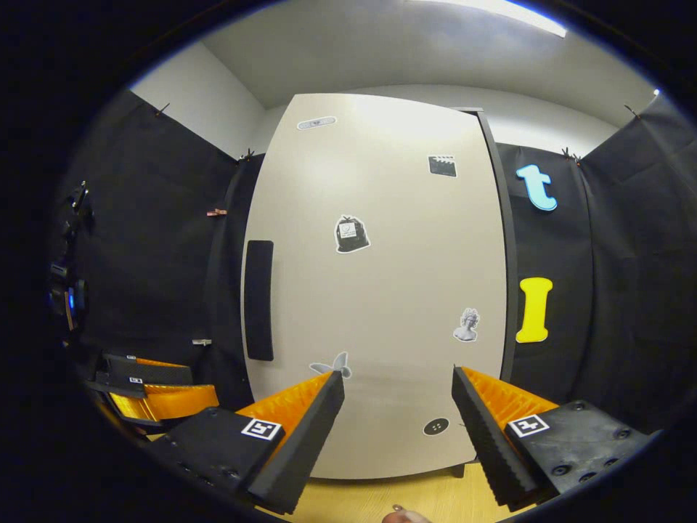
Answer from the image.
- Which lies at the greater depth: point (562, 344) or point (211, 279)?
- point (211, 279)
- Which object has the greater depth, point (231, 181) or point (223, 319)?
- point (231, 181)
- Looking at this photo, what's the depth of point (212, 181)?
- 99.7 cm
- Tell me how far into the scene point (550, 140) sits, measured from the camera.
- 66.8 cm
